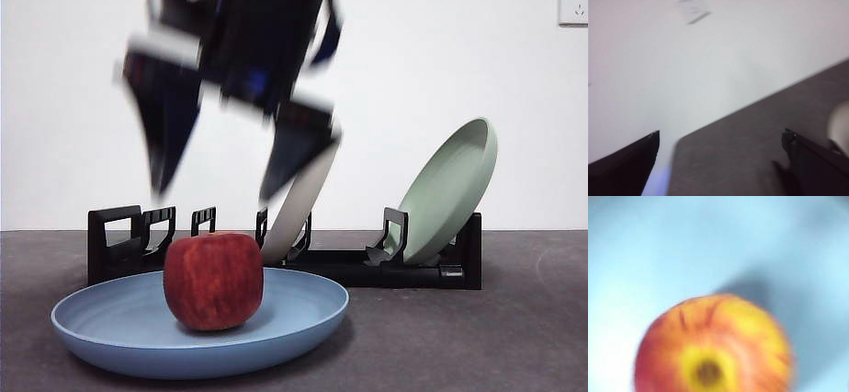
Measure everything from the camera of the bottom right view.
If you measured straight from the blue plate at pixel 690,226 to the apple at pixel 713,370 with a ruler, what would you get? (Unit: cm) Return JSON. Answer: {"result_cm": 9.1}
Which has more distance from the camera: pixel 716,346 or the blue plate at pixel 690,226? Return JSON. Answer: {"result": "blue plate at pixel 690,226"}
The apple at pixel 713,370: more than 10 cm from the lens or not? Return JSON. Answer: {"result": true}
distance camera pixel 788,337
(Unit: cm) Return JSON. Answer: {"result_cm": 21.2}
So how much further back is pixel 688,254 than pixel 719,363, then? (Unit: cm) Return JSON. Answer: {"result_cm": 6.4}
